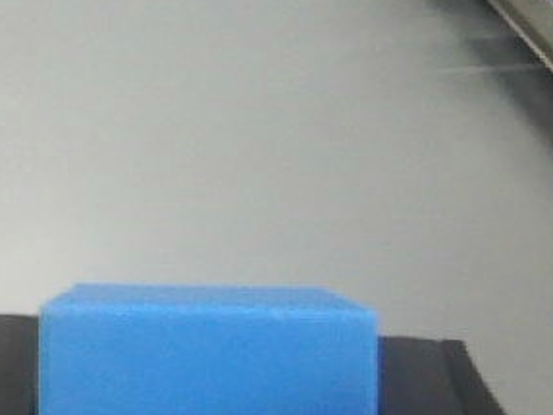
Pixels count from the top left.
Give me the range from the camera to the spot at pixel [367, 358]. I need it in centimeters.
10.0 cm
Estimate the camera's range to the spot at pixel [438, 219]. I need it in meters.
1.609 m
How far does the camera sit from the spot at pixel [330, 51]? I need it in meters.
1.633 m
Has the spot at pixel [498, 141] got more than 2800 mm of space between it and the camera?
no
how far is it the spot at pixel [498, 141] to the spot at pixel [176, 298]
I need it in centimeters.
178.1 cm
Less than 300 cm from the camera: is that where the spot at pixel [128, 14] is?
yes
